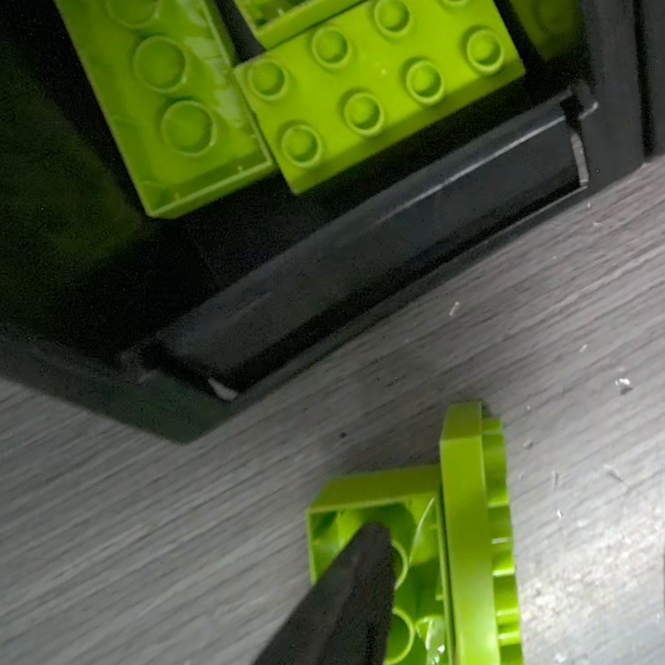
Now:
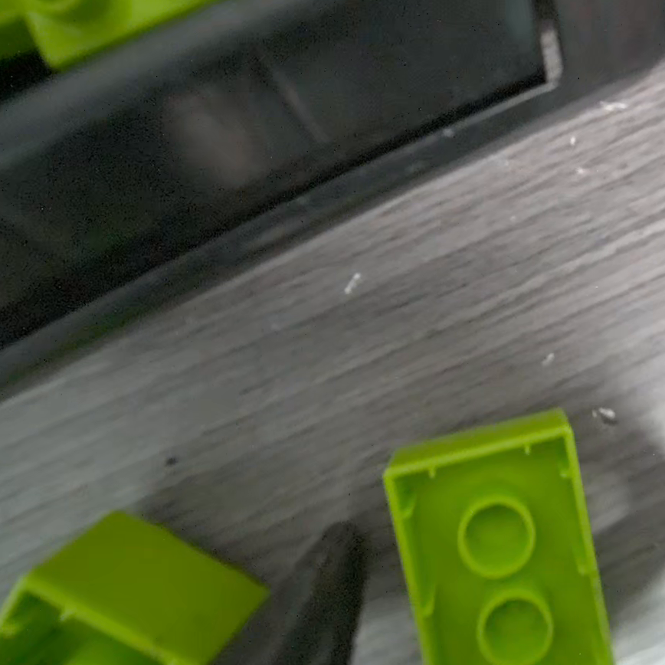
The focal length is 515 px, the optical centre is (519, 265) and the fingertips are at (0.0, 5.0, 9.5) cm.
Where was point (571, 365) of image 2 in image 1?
[598, 351]
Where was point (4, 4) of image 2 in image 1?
[251, 157]
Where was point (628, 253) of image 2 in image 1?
[630, 274]
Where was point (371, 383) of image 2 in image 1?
[469, 373]
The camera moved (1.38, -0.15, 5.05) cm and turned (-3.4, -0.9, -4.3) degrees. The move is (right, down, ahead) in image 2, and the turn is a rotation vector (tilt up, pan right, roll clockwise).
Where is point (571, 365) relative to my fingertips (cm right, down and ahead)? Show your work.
Same point in image 1: (598, 351)
Lens distortion: small
With the camera's turn undone = (598, 351) rotated by (3.4, 0.9, 4.3) degrees = (600, 326)
Parallax in y = 326 - 365 = -39 px
Pixels from centre = 326 - 265 = 61 px
Depth = (focal length · move down - pixels from centre · move ahead) / parallax = (515 · (-0.15) - 61 · 5.05) / (-39) = (-77.25 - 308.05) / (-39) = -385.3 / (-39) = 9.9 cm
Right of the camera = (x - centre x) · depth / focal length = (571 - 519) · 9.9 / 515 = 1.0 cm
Down from the camera = (y - centre y) · depth / focal length = (365 - 265) · 9.9 / 515 = 1.9 cm
From the fingertips = (right, down, depth) - fingertips = (1.0, 1.9, 9.9) - (0.0, 5.0, 9.5) = (1.0, -3.1, 0.4) cm
Between the fingers? no
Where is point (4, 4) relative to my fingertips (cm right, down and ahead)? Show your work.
Same point in image 1: (251, 157)
Lens distortion: small
With the camera's turn undone = (251, 157) rotated by (3.4, 0.9, 4.3) degrees = (267, 106)
Parallax in x = 267 - 4 = 263 px
Pixels from centre = 267 - 519 = -252 px
Depth = (focal length · move right - pixels from centre · move ahead) / parallax = (515 · 1.38 - (-252) · 5.05) / 263 = (710.7 - (-1272.6)) / 263 = 1983.3 / 263 = 7.5 cm
Right of the camera ≈ -7.6 cm
Down from the camera ≈ -3.6 cm
From the fingertips = (right, down, depth) - fingertips = (-7.6, -3.6, 7.5) - (0.0, 5.0, 9.5) = (-7.6, -8.6, -2.0) cm
Between the fingers? no
